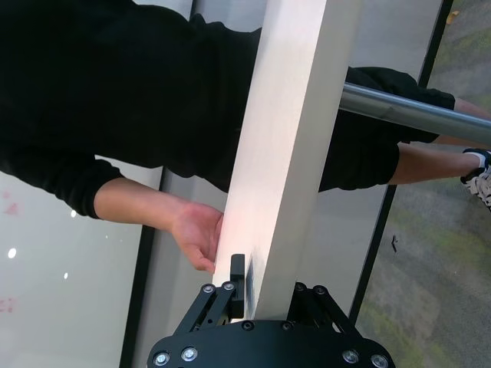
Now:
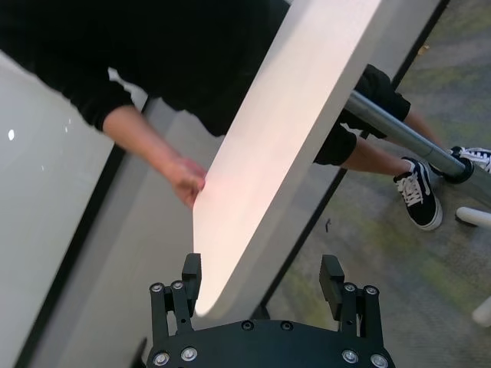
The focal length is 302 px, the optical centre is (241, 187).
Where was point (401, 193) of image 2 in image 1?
[477, 195]
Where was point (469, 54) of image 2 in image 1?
out of view
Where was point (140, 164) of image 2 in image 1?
hidden
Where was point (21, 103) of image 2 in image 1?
[53, 199]
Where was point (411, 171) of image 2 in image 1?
[482, 166]
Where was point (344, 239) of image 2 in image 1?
[420, 258]
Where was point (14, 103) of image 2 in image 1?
[47, 201]
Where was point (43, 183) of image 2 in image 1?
[89, 269]
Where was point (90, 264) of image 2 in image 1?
[152, 339]
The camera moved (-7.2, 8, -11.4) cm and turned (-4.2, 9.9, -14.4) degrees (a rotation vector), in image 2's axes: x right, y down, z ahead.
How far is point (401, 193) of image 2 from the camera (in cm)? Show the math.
In image 1: (477, 195)
Lens distortion: small
Without the rotation = (477, 195) rotated by (4.2, -9.9, 14.4) degrees = (396, 219)
Shift in y = 219 − 193 = 26 px
Pixels from centre = 219 − 187 = 32 px
Depth = (focal length × move down − pixels from centre × move ahead) / shift = (302 × 8 − 32 × (-11.4)) / 26 = (2416 − (-364.8)) / 26 = 2780.8 / 26 = 107.0 cm
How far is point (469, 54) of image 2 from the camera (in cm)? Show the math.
In image 1: out of view, so can't triangulate
Depth by eye ≈ 114.6 cm
